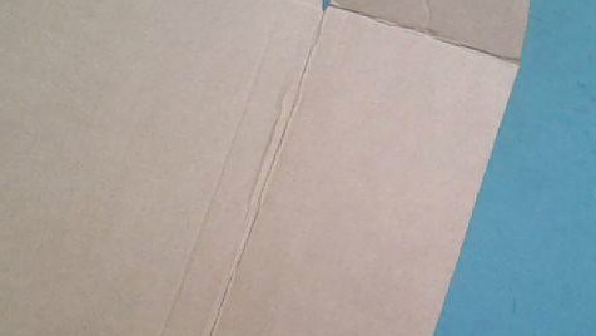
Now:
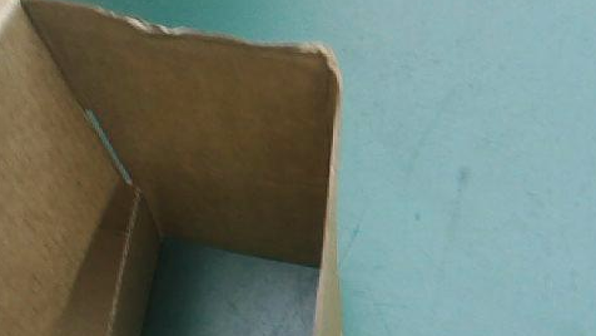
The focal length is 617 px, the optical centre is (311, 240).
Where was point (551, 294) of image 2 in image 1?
[593, 202]
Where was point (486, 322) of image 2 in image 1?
[514, 233]
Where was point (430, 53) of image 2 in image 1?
out of view
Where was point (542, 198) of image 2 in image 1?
[593, 89]
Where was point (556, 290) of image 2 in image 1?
out of view
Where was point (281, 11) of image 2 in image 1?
out of view
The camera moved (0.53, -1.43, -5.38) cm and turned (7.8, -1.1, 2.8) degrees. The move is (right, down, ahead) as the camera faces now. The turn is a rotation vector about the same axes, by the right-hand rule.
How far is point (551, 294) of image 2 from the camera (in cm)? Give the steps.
Match in image 1: (593, 202)
Lens distortion: small
Without the rotation = (593, 202) rotated by (-7.8, 1.1, -2.8) degrees = (607, 272)
Parallax in x = 607 − 551 = 56 px
Pixels from centre = 607 − 311 = 296 px
Depth = (focal length × move right − pixels from centre × move ahead) ÷ parallax = (617 × 0.53 − 296 × (-5.38)) ÷ 56 = (327.01 − (-1592.48)) ÷ 56 = 1919.49 ÷ 56 = 34.3 cm
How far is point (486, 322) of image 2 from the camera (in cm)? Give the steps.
Match in image 1: (514, 233)
Lens distortion: small
Without the rotation = (514, 233) rotated by (-7.8, 1.1, -2.8) degrees = (530, 307)
Parallax in x = 530 − 486 = 44 px
Pixels from centre = 530 − 311 = 219 px
Depth = (focal length × move right − pixels from centre × move ahead) ÷ parallax = (617 × 0.53 − 219 × (-5.38)) ÷ 44 = (327.01 − (-1178.22)) ÷ 44 = 1505.23 ÷ 44 = 34.2 cm
